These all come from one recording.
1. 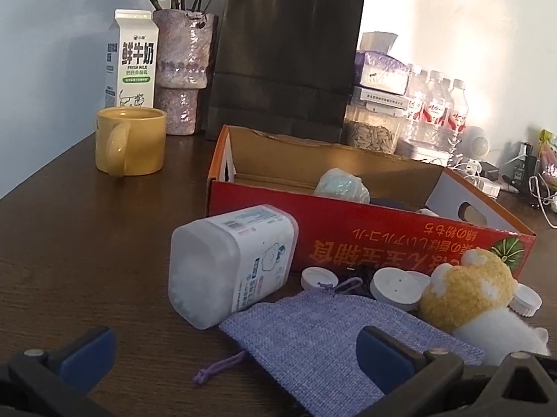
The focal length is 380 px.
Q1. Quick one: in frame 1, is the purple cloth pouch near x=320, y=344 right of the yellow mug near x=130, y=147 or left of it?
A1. right

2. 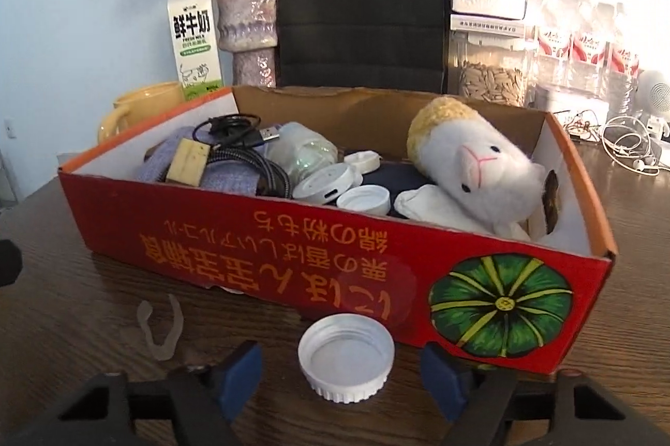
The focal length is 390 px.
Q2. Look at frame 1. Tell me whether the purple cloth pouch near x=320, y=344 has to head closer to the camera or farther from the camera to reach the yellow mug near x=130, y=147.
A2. farther

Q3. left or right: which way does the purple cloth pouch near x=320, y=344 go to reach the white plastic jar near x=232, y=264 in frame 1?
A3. left

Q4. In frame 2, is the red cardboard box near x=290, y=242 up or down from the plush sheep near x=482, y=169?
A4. down

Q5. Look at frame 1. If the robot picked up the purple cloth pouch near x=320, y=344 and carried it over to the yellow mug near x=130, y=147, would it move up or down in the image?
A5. up

